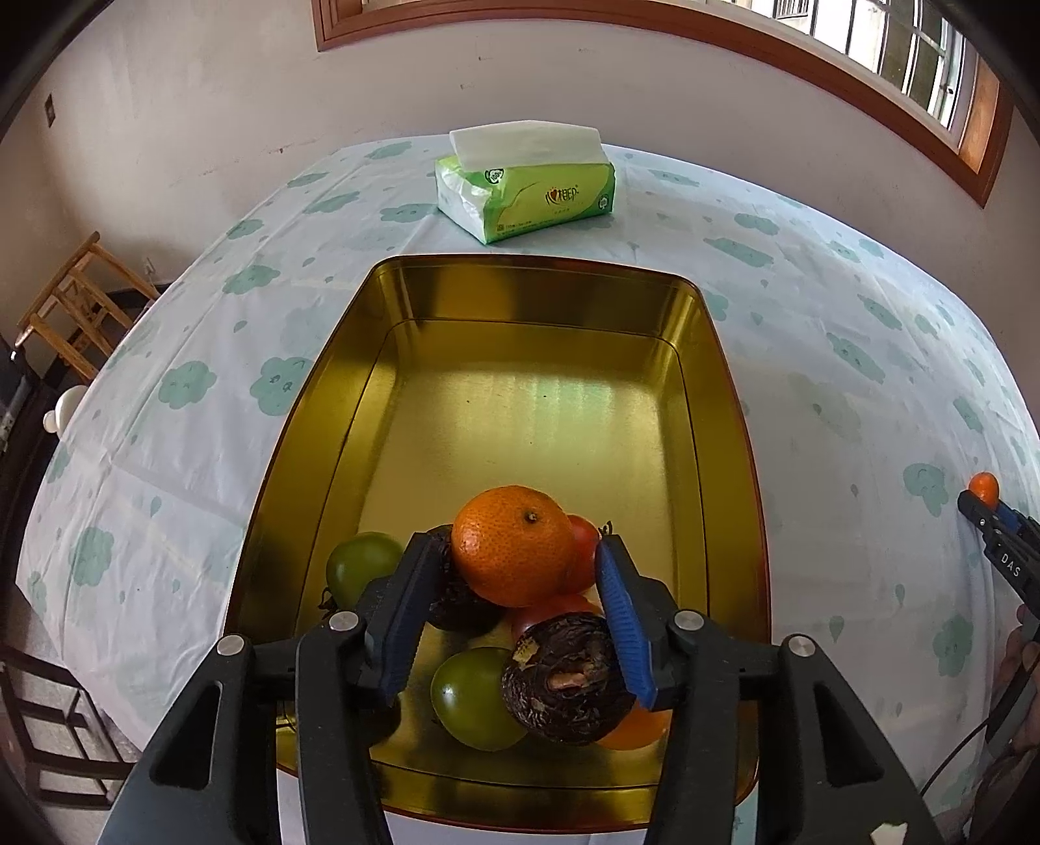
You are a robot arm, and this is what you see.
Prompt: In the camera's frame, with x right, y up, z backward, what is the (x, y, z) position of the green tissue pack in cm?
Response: [0.1, 19.8, -25.4]

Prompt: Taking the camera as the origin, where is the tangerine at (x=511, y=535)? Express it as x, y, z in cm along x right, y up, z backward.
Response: [-0.2, -2.6, -11.1]

